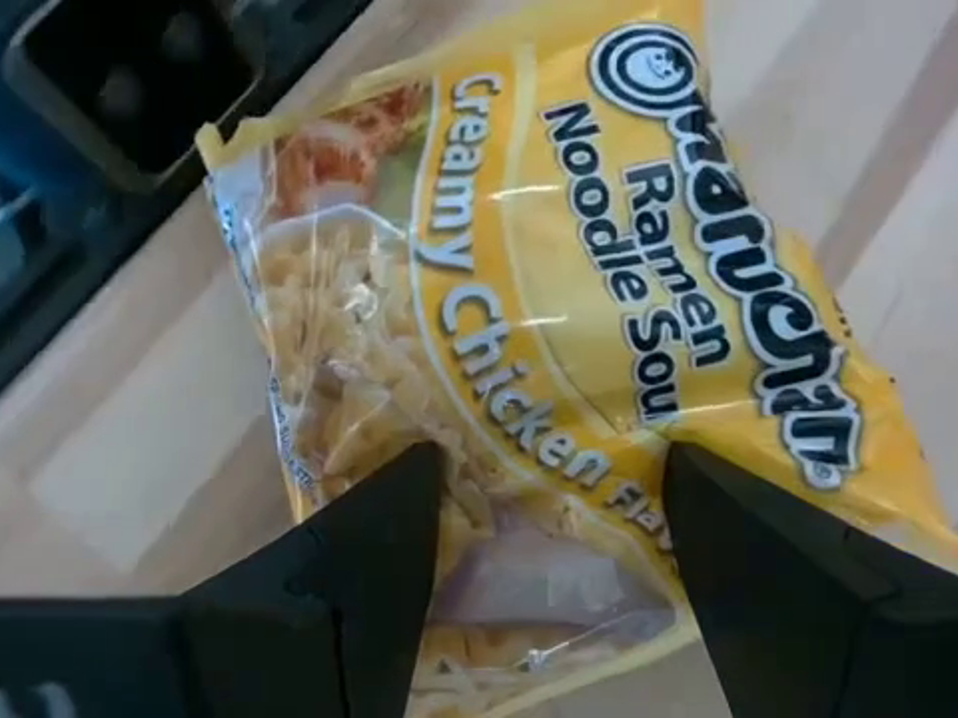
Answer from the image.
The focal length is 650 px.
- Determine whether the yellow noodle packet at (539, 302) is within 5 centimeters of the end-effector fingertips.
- yes
